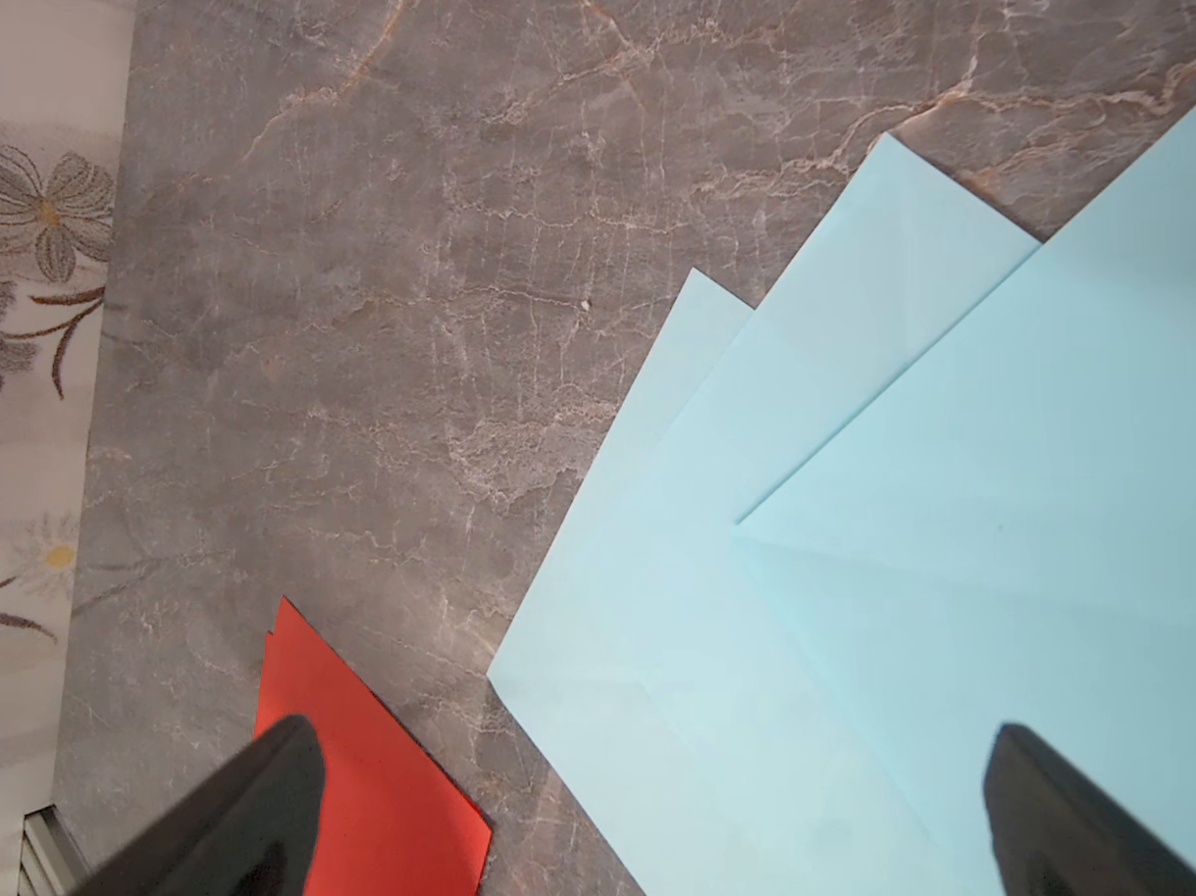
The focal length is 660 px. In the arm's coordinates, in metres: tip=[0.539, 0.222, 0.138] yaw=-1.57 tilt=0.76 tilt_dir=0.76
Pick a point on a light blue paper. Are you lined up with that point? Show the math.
Light blue paper: at (910, 248)
Where the gripper would land, going straight down: (877, 591)
Offset right in the picture ≈ 0.012 m
Offset up in the picture ≈ 0.096 m
Picture right, in the arm's axes = (cos(yaw), sin(yaw)) = (cos(-1.57), sin(-1.57)) = (0.001, -1.000)
Picture up, in the arm's axes = (-sin(yaw), cos(yaw)) = (1.000, 0.001)
Move = offset right × picture right + offset up × picture up = 0.012 × (0.001, -1.000) + 0.096 × (1.000, 0.001) = (0.096, -0.012) m
Target = tip + move = (0.539, 0.222) + (0.096, -0.012) = (0.635, 0.210) m
Distance to move = √(0.096² + (-0.012)²) = 0.097 m
Lined up (within 0.02 m)? 0.097 ≥ 0.02, so no
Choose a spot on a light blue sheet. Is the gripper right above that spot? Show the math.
Light blue sheet: at (1184, 526)
Where the gripper would land, going straight down: (877, 591)
Offset right in the picture ≈ 0.073 m
Offset up in the picture ≈ 0.024 m
Picture right, in the arm's axes = (cos(yaw), sin(yaw)) = (cos(-1.57), sin(-1.57)) = (0.001, -1.000)
Picture up, in the arm's axes = (-sin(yaw), cos(yaw)) = (1.000, 0.001)
Move = offset right × picture right + offset up × picture up = 0.073 × (0.001, -1.000) + 0.024 × (1.000, 0.001) = (0.024, -0.073) m
Target = tip + move = (0.539, 0.222) + (0.024, -0.073) = (0.563, 0.149) m
Distance to move = √(0.024² + (-0.073)²) = 0.077 m
Lined up (within 0.02 m)? 0.077 ≥ 0.02, so no
